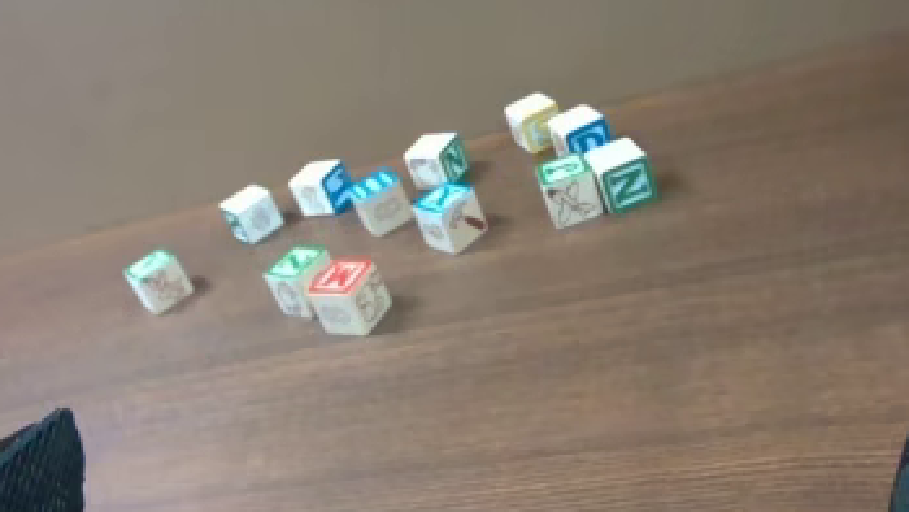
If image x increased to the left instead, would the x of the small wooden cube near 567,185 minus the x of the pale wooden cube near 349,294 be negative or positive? negative
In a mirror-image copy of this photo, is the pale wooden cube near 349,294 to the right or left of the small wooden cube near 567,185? right
